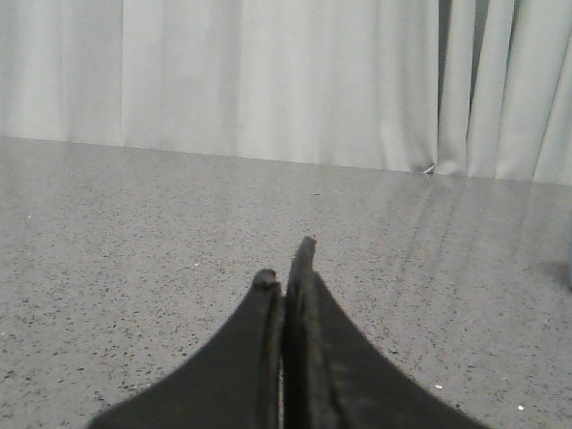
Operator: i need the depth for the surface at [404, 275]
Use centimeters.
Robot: 41.1
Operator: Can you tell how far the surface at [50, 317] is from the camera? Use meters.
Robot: 0.305
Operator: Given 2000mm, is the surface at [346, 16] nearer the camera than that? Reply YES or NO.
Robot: YES
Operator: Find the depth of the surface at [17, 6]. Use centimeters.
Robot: 69.5
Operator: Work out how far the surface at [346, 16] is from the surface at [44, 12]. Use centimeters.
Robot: 44.8
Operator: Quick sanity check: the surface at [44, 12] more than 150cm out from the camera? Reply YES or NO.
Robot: NO
